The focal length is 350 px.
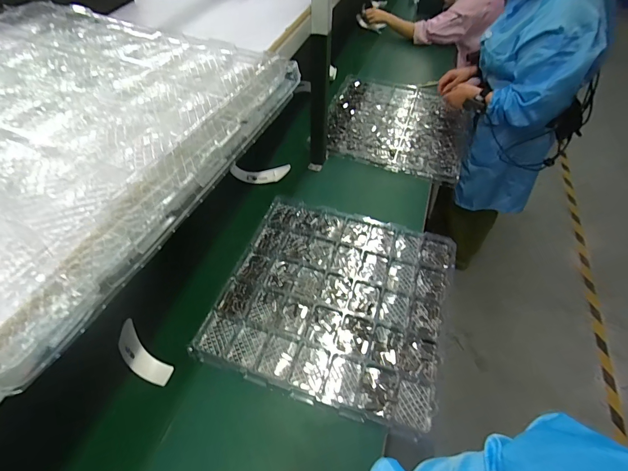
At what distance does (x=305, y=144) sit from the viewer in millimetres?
1091

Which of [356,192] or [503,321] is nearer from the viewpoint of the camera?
[356,192]

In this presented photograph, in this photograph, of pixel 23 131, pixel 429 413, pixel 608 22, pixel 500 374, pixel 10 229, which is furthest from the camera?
pixel 500 374

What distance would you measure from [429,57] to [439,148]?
743 mm

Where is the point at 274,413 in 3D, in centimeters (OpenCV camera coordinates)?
(-7.5, 34.2, 66.2)

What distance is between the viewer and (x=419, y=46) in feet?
5.564

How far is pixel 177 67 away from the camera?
511mm

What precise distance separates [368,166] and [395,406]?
720 mm

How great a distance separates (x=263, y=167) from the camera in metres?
1.102

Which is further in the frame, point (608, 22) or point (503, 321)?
point (503, 321)

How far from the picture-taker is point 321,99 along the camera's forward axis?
0.948 metres

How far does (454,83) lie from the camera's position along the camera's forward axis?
4.134ft

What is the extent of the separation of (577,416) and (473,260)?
0.716 meters

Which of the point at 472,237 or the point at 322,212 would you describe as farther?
the point at 472,237

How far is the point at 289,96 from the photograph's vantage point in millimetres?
535

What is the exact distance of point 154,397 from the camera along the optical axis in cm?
67.9

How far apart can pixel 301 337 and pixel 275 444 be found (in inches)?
7.99

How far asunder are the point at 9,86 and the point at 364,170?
87.1cm

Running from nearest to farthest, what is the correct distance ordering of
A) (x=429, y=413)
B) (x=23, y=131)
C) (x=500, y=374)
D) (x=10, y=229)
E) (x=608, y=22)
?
(x=10, y=229) → (x=23, y=131) → (x=429, y=413) → (x=608, y=22) → (x=500, y=374)

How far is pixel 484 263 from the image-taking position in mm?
1625

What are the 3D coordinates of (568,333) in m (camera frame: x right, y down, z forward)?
(1.086, 0.418, 1.475)

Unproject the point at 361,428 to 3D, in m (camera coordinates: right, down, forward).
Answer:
(0.088, 0.360, 0.644)

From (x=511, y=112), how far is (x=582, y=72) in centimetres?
17.7
